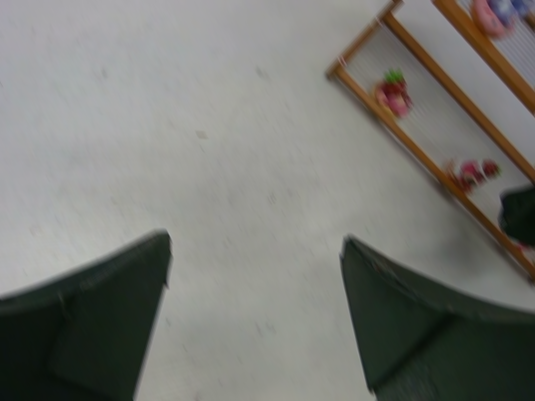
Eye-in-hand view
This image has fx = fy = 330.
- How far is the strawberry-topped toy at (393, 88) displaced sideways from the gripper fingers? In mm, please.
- 178 millimeters right
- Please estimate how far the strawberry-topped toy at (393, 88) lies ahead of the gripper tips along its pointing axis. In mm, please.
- About 336 millimeters
